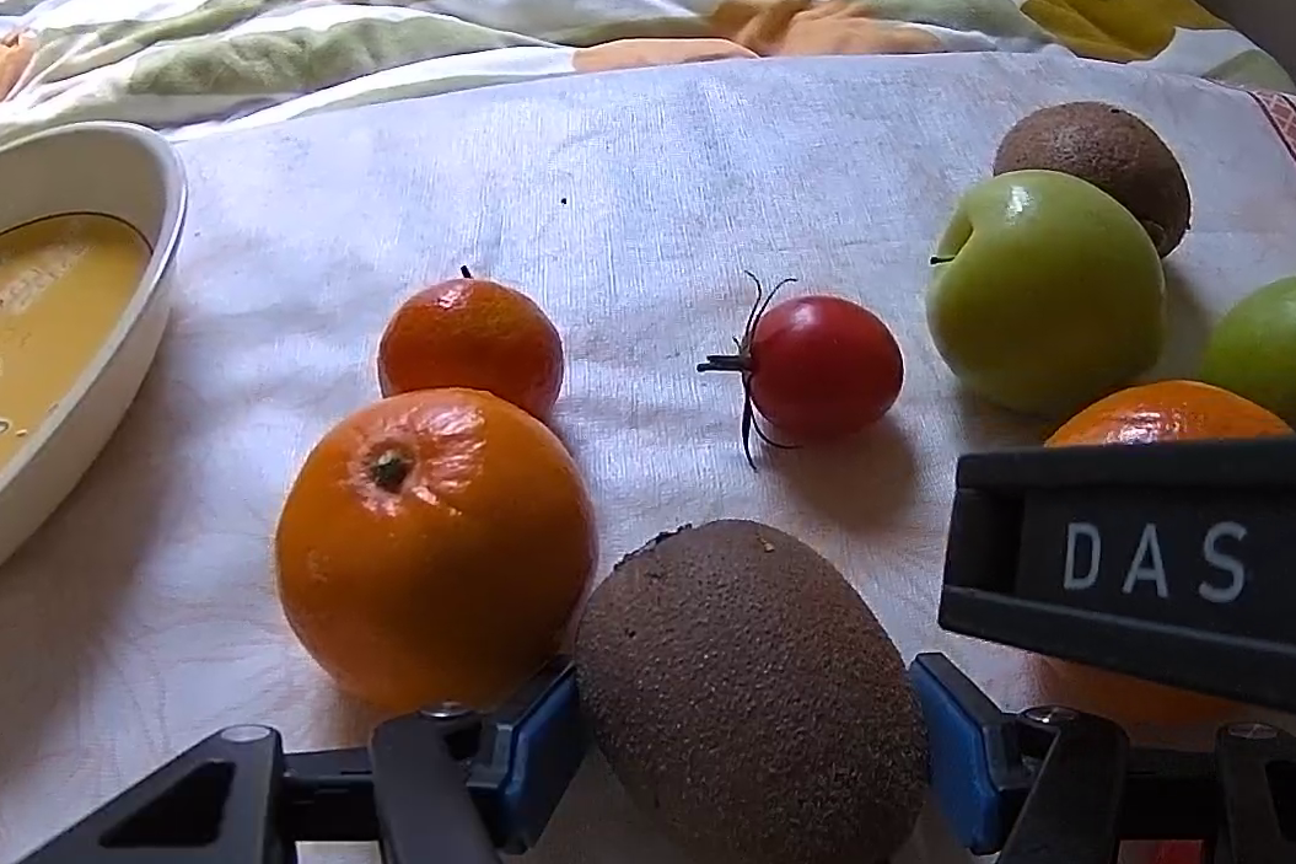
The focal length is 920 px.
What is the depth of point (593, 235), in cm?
24.4
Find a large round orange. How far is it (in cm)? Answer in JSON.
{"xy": [434, 546], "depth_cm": 13.6}
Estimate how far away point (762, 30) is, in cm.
67.9
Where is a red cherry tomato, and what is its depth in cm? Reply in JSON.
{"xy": [821, 368], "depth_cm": 18.9}
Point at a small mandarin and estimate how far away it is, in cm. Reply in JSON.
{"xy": [473, 349], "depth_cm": 17.7}
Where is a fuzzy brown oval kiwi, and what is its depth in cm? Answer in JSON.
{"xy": [759, 706], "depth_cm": 12.1}
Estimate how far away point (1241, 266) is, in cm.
25.0
